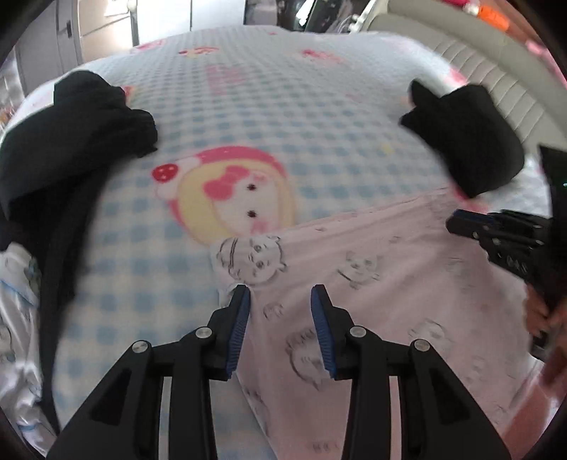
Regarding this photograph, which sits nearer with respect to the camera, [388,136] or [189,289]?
[189,289]

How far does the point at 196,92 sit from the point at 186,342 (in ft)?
1.200

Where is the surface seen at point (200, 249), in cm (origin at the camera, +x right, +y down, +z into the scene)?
(-5.7, 1.0, 15.1)

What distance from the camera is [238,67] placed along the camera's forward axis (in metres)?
0.359

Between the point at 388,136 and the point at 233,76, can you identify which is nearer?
the point at 388,136

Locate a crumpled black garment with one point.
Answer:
[63,141]

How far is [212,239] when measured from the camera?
0.157 metres

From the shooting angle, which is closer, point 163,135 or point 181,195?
point 181,195

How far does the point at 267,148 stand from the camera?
0.217 metres

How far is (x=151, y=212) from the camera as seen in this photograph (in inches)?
6.40

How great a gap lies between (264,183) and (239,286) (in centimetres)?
10.6

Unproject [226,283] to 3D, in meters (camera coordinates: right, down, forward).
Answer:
(-0.034, 0.032, 0.138)

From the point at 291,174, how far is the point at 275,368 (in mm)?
162

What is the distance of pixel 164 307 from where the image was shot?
124mm

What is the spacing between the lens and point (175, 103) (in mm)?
266

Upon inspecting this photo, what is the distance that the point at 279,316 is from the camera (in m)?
0.130

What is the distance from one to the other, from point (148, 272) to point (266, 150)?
0.161 m

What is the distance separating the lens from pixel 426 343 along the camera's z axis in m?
0.064
